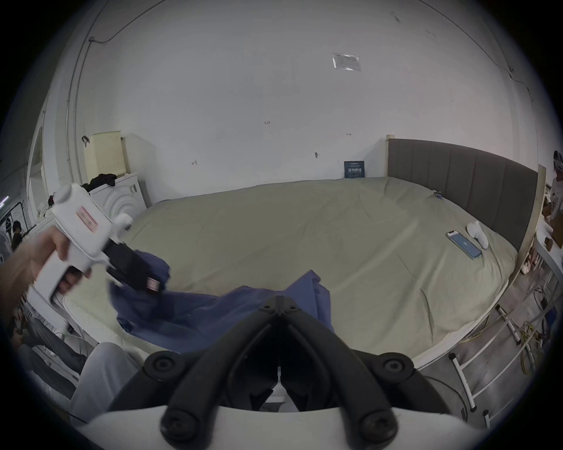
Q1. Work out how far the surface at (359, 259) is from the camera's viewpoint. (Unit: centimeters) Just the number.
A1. 36.9

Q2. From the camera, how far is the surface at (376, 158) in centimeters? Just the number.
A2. 115.4

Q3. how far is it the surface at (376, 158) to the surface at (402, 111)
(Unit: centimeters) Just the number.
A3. 52.7

